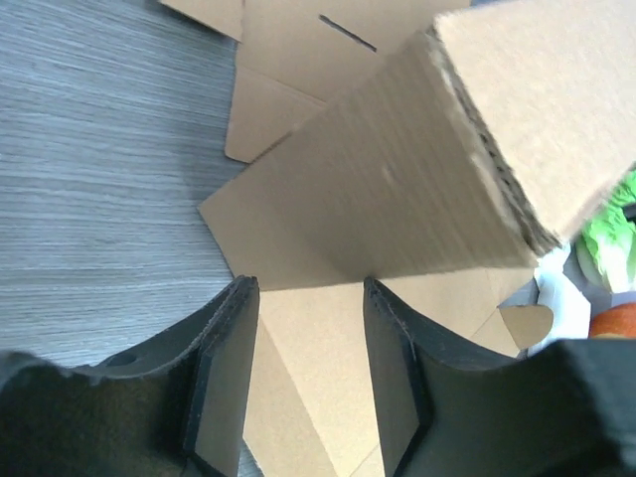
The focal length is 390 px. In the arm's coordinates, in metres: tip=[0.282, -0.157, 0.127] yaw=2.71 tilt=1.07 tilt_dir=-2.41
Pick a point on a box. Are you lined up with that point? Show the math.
Box: pixel (467, 159)
Where the gripper would land if lowered vertically: (204, 279)
Gap right in the picture ≈ -0.005 m, after correcting for the viewing angle (in raw pixels, the point is right of the landing spot)
Gap up in the picture ≈ 0.033 m
Picture right, in the arm's axes = (cos(yaw), sin(yaw)) = (cos(2.71), sin(2.71)) = (-0.908, 0.418)
Picture up, in the arm's axes = (-sin(yaw), cos(yaw)) = (-0.418, -0.908)
Move = gap right · picture right + gap up · picture up = -0.005 · (-0.908, 0.418) + 0.033 · (-0.418, -0.908) = (-0.009, -0.032) m
New position = tip + move = (0.282, -0.157) + (-0.009, -0.032) = (0.273, -0.189) m
Length of the move = √((-0.009)² + (-0.032)²) = 0.033 m
Lined up (within 0.02 m)? 0.033 ≥ 0.02, so no
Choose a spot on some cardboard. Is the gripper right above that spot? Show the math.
Cardboard: pixel (303, 52)
Where the gripper would land if lowered vertically: (204, 279)
Gap right in the picture ≈ 0.066 m
Gap up in the picture ≈ 0.162 m
Picture right, in the arm's axes = (cos(yaw), sin(yaw)) = (cos(2.71), sin(2.71)) = (-0.908, 0.418)
Picture up, in the arm's axes = (-sin(yaw), cos(yaw)) = (-0.418, -0.908)
Move = gap right · picture right + gap up · picture up = 0.066 · (-0.908, 0.418) + 0.162 · (-0.418, -0.908) = (-0.128, -0.120) m
New position = tip + move = (0.282, -0.157) + (-0.128, -0.120) = (0.154, -0.277) m
Length of the move = √((-0.128)² + (-0.120)²) = 0.175 m
Lined up (within 0.02 m)? 0.175 ≥ 0.02, so no
